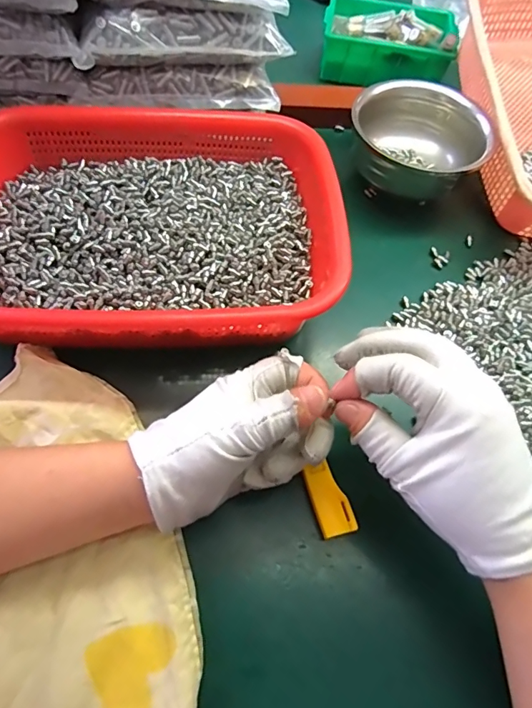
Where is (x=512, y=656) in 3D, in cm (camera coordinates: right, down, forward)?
(11.6, 14.3, 23.0)

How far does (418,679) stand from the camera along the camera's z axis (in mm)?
253

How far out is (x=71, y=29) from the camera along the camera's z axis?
0.348 meters

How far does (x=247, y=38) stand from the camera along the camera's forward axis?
0.365 metres

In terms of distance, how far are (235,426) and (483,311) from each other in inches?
9.59

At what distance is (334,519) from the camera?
0.285 metres

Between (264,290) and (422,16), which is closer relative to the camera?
(264,290)

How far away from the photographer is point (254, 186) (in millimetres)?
373

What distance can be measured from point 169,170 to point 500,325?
30.0 cm

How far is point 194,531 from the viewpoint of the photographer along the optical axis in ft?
0.915

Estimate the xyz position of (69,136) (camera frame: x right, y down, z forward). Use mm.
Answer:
(-167, -185, 360)

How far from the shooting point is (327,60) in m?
0.497

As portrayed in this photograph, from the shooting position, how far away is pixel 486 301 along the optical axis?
0.377 metres

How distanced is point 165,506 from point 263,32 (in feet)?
1.241

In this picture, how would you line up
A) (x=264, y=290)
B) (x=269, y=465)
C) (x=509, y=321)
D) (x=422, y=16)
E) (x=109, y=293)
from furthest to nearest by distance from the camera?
(x=422, y=16) → (x=509, y=321) → (x=264, y=290) → (x=109, y=293) → (x=269, y=465)

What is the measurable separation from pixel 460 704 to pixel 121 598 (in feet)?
0.607

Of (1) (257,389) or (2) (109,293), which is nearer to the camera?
(1) (257,389)

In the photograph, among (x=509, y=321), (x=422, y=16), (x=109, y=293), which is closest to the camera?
(x=109, y=293)

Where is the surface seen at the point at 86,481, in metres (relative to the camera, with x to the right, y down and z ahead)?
(-0.093, 0.065, 0.228)

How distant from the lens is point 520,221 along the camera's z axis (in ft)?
1.333

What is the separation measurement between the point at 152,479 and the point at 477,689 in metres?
0.199

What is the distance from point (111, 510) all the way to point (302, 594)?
0.406 feet
